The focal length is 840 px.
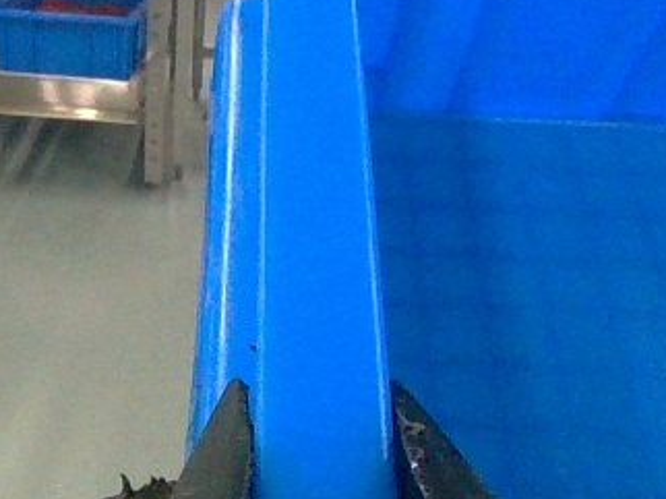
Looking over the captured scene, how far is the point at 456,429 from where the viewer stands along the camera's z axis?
0.849 feet

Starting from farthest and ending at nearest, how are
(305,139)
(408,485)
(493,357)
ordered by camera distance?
(493,357), (305,139), (408,485)

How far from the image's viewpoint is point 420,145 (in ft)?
1.02

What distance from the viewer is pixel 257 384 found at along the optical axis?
0.291ft

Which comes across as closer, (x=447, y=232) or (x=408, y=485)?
(x=408, y=485)

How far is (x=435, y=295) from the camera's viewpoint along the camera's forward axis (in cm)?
28.4

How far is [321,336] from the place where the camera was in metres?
0.09

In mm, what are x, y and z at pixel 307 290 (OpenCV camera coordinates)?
(-3, 5, 98)

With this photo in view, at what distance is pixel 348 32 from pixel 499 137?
0.21 metres

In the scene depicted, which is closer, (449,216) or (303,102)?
(303,102)

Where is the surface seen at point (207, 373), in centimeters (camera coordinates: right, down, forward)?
(-1.8, 1.8, 11.8)

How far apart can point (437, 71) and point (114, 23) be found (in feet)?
5.10

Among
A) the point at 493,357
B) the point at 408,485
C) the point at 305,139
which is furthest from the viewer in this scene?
the point at 493,357

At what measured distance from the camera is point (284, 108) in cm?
11.0

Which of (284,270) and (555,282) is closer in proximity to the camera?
(284,270)

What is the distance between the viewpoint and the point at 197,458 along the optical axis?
8.2cm

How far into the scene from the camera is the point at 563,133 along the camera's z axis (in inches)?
12.64

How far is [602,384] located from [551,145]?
0.09 m

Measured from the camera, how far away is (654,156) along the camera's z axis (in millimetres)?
321

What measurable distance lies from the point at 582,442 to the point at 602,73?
0.430 feet

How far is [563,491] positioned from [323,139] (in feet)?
0.60

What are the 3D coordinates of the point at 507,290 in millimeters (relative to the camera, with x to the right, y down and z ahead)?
(58, 14, 289)

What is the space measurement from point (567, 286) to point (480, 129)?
6.8cm
